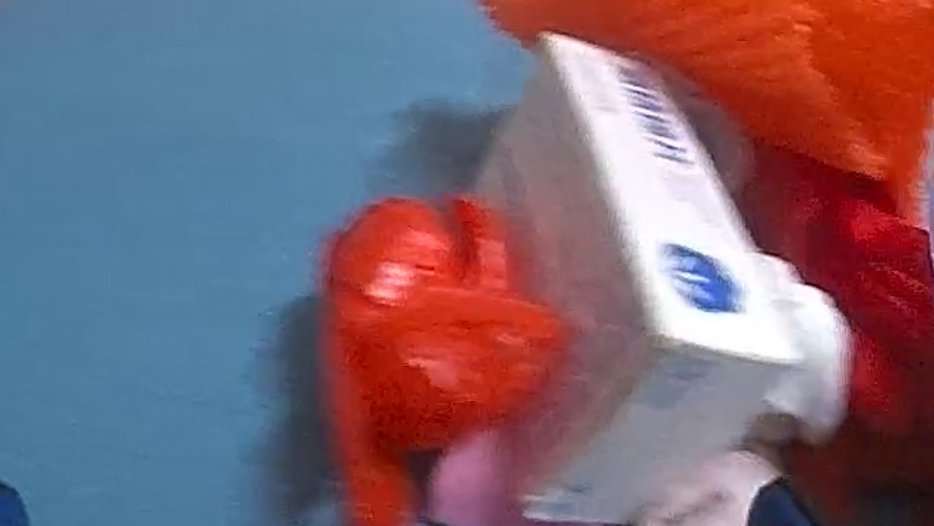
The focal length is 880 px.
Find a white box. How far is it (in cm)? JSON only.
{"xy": [656, 297], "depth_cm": 14.8}
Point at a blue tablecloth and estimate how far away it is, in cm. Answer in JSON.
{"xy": [47, 226], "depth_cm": 27.8}
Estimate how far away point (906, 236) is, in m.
0.209
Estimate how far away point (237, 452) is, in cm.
21.1
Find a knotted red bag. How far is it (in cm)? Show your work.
Location: (430, 339)
Endpoints: (323, 397), (559, 367)
Size in the image = sqrt((559 - 323)^2 + (397 - 367)^2) = 238 px
Real size ≈ 4.7 cm
Depth = focal length * real size / size in the image = 880 * 4.7 / 238 = 17.4 cm
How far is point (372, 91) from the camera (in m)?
0.345
